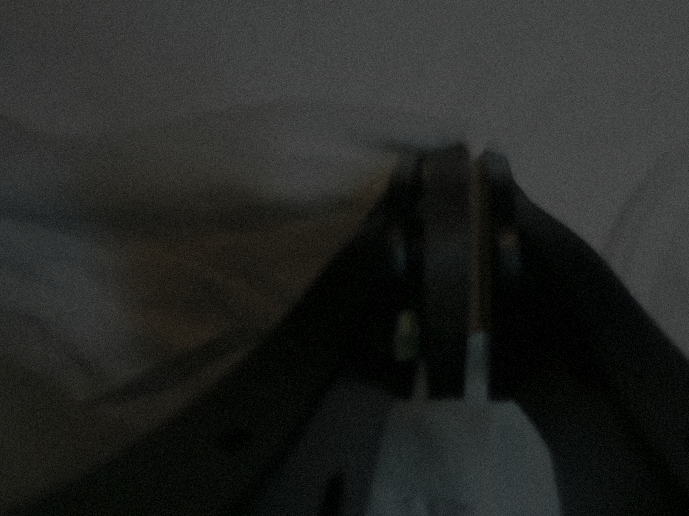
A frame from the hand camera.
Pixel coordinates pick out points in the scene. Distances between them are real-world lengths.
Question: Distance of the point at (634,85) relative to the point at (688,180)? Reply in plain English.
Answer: Roughly 0.040 metres.

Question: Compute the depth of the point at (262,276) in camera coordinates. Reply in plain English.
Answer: Looks like 0.221 metres.

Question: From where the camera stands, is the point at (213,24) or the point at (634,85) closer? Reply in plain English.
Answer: The point at (634,85), it seems.

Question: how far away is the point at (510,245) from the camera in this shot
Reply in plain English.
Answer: The point at (510,245) sits about 0.092 metres away.

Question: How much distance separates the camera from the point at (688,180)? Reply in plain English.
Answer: It's about 0.185 metres away.

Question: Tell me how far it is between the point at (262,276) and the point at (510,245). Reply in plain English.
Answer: My estimate is 0.141 metres.

